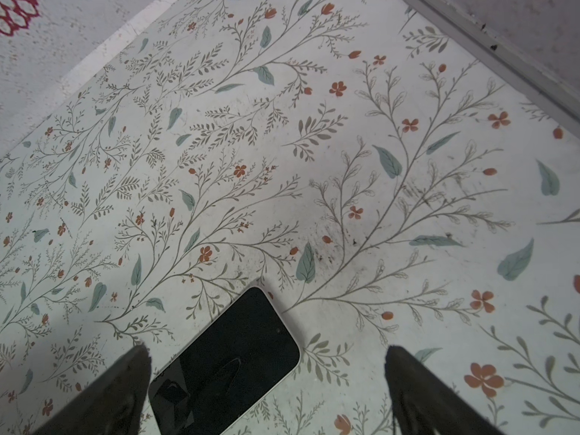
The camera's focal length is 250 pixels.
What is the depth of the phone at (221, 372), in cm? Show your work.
True span ~ 14.9 cm
Edge pixels: (160, 429), (281, 319)
Apparent span = sqrt((281 - 160)**2 + (429 - 319)**2) = 164 px
Distance = focal length * true span / apparent span = 250 * 14.9 / 164 = 22.7 cm
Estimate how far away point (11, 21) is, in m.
0.376
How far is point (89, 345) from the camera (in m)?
0.283
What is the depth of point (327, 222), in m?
0.227
